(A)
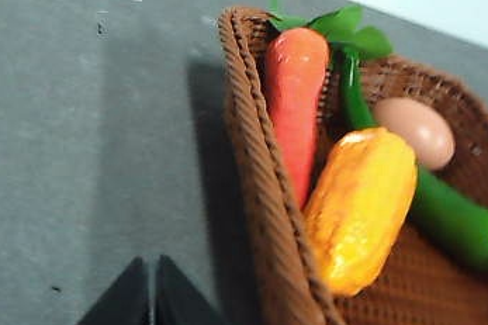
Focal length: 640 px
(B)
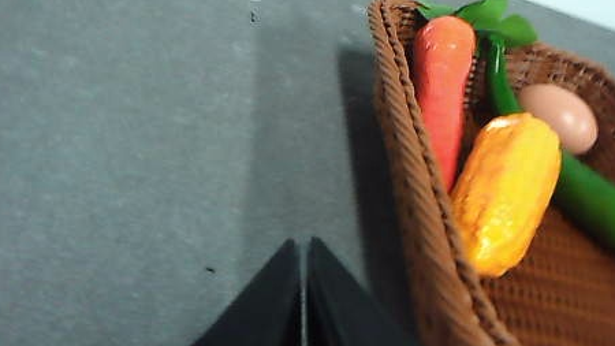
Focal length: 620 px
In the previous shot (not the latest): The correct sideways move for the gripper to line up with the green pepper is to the right.
